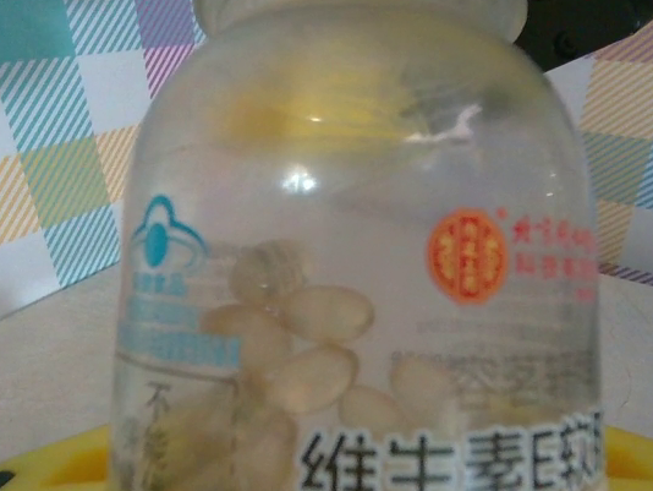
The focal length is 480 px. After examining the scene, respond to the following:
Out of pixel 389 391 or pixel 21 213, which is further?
pixel 21 213

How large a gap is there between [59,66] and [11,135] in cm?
9.0

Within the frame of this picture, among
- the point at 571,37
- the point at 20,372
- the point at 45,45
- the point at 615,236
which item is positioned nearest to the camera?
the point at 571,37

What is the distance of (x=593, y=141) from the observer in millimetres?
607

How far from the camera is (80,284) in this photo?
0.588 m

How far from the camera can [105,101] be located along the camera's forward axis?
0.574 meters

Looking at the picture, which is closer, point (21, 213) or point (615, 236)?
point (21, 213)

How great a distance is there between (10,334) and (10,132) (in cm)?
20.7

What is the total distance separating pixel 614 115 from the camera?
1.914ft

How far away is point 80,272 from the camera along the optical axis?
0.595 m

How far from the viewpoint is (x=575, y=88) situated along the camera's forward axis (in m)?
0.596

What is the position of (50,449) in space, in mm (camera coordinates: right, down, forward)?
(-38, 28, 67)

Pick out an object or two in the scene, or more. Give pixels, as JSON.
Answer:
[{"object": "clear bottle", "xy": [351, 249]}]

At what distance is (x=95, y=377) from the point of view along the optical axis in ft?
1.468

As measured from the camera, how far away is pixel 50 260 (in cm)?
56.2

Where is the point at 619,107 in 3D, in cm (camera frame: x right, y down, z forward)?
(36.4, -17.2, 57.7)

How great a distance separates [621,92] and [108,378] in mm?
654

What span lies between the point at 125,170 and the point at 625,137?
637 millimetres
